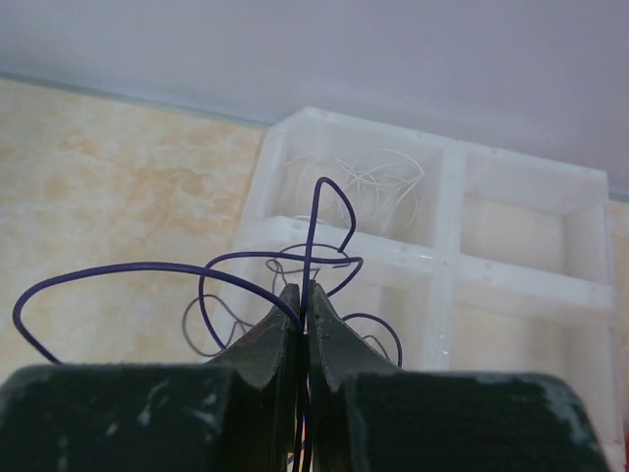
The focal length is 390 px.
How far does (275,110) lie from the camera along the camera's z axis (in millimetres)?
418

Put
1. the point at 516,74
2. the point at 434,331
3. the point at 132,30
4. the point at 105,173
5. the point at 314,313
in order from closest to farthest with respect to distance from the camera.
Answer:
the point at 314,313, the point at 434,331, the point at 516,74, the point at 132,30, the point at 105,173

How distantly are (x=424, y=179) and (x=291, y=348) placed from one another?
0.323 meters

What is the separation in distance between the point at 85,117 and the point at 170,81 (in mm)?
108

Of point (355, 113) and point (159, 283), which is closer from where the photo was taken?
point (159, 283)

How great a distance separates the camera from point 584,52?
0.943ft

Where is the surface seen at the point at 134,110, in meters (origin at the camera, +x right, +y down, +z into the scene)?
(-0.203, -0.145, 0.430)

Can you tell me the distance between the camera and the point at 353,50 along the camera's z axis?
32.5 cm

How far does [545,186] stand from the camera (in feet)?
1.224

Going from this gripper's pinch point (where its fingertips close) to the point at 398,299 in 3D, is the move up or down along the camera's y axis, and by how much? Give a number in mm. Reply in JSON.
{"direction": "down", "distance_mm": 37}

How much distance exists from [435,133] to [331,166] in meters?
0.114

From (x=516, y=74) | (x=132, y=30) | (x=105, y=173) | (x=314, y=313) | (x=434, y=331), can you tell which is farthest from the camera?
(x=105, y=173)

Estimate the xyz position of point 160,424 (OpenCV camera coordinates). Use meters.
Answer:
(-0.012, 0.015, 0.030)

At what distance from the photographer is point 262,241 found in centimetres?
32.9

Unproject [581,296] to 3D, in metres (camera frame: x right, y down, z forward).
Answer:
(0.217, 0.046, 0.310)

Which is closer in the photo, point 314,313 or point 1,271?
point 314,313

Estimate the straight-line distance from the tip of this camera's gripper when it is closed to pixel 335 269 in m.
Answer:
0.229

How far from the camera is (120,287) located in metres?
0.366

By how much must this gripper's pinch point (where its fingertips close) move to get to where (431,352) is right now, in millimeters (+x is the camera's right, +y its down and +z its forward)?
(92, 65, 140)

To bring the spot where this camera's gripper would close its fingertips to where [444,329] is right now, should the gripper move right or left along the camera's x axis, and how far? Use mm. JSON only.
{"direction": "right", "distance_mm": 104}

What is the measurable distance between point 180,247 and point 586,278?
401 millimetres

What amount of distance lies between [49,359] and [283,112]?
1.057ft

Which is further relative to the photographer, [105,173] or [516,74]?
[105,173]

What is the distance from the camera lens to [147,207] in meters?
0.394

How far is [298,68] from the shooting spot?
1.163 ft

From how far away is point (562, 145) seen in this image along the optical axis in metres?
0.385

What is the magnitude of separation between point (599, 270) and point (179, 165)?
1.415ft
